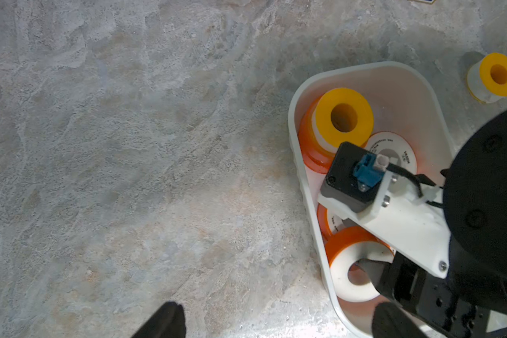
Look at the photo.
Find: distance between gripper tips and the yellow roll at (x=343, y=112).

~20.5 centimeters.

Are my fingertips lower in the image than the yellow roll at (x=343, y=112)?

Yes.

